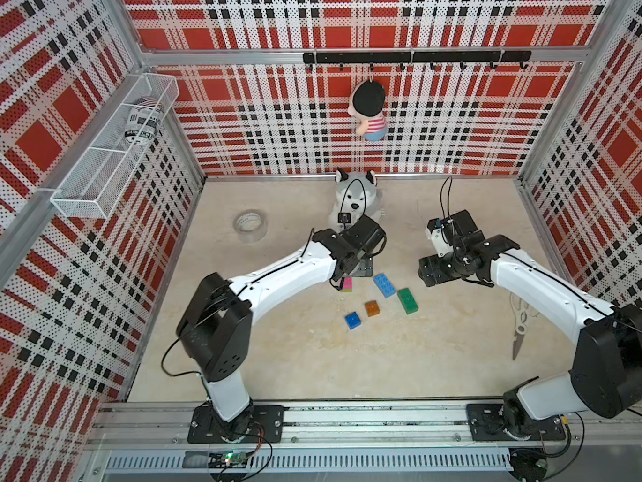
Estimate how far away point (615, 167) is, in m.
0.86
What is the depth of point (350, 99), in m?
0.94
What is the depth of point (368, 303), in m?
0.92
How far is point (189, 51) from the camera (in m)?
0.92
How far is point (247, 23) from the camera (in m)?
0.86
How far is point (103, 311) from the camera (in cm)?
79.3
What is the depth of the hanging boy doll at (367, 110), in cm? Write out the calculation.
Physical span ≈ 16.9 cm
Edges: (367, 80), (367, 141)
Span in pixels = 141 - 80 = 61 px
Focal length ≈ 340 px
Depth = focal length · physical span / span in pixels = 340 · 16.9 / 61 = 94.2 cm
